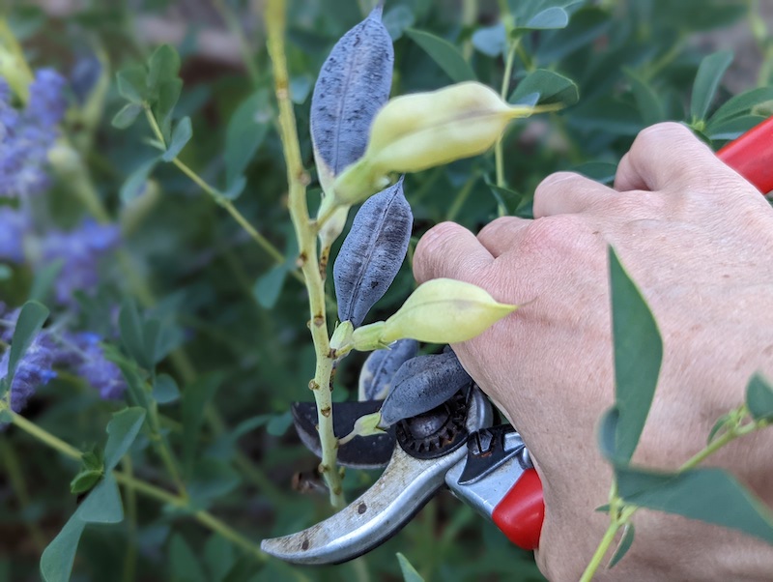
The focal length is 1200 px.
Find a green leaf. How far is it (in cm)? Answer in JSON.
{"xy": [632, 357], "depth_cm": 25.8}
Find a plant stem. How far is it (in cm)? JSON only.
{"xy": [141, 486], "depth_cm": 41.4}
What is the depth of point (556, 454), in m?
0.30
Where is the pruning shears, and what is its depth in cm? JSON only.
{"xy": [419, 477], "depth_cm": 33.6}
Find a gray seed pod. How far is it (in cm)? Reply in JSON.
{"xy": [371, 253], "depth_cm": 31.9}
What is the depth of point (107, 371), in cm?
40.7
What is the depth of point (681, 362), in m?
0.29
